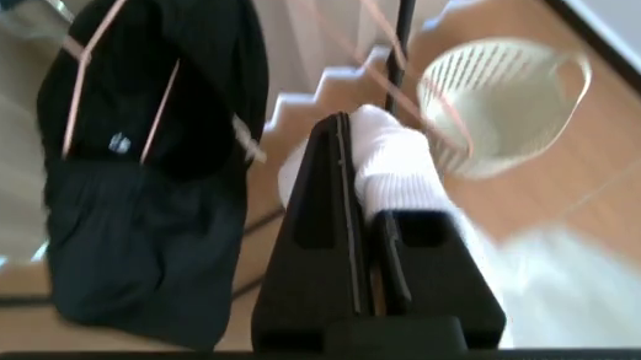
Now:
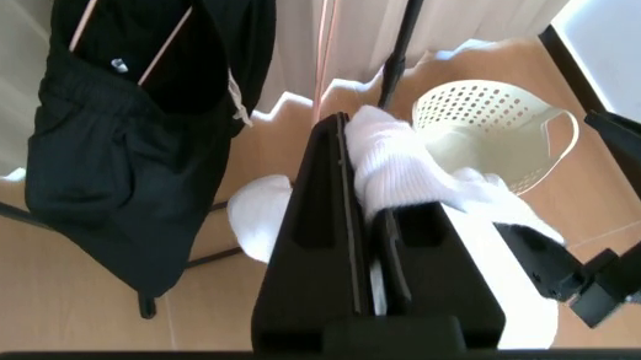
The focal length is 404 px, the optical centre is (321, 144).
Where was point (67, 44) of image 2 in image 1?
[60, 146]
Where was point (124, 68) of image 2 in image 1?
[125, 145]
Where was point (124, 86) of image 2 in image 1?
[131, 169]
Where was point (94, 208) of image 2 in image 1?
[132, 301]
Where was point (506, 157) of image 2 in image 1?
[519, 113]
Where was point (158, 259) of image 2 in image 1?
[205, 318]
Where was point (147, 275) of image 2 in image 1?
[198, 336]
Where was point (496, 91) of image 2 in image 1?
[495, 49]
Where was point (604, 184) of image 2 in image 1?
[623, 115]
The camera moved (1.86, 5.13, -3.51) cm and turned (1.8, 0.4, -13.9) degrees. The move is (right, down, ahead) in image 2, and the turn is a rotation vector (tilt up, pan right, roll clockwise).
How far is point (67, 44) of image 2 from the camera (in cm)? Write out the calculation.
Same point in image 1: (60, 146)
Lens distortion: small
With the camera's turn undone = (60, 146) rotated by (-1.8, -0.4, 13.9) degrees = (62, 95)
Parallax in y = 95 - 44 = 51 px
Pixels from centre = 95 - 144 = -49 px
Depth = (focal length * move down - pixels from centre * move ahead) / parallax = (404 * 5.13 - (-49) * (-3.51)) / 51 = (2072.52 - 171.99) / 51 = 1900.53 / 51 = 37.3 cm
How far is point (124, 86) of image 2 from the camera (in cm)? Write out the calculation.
Same point in image 1: (131, 169)
Lens distortion: small
With the camera's turn undone = (131, 169) rotated by (-1.8, -0.4, 13.9) degrees = (125, 135)
Parallax in y = 135 - 86 = 49 px
Pixels from centre = 135 - 144 = -9 px
Depth = (focal length * move down - pixels from centre * move ahead) / parallax = (404 * 5.13 - (-9) * (-3.51)) / 49 = (2072.52 - 31.59) / 49 = 2040.93 / 49 = 41.7 cm
